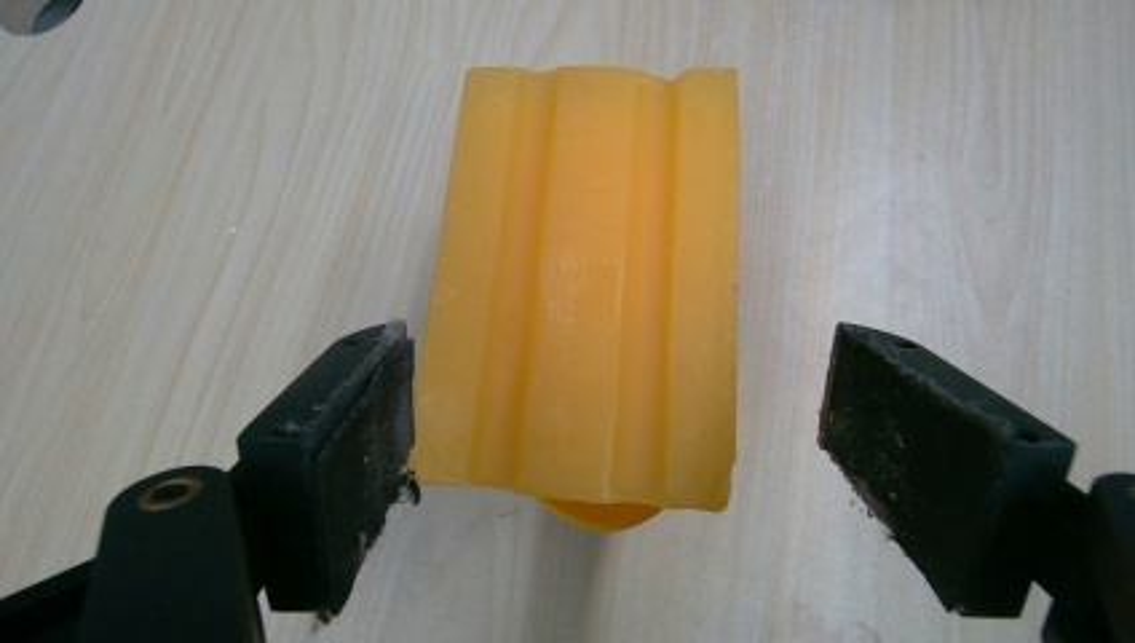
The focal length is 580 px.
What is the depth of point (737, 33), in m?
0.250
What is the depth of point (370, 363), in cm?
8.1
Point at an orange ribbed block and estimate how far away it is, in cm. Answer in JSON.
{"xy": [576, 384], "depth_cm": 12.5}
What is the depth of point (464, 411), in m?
0.126
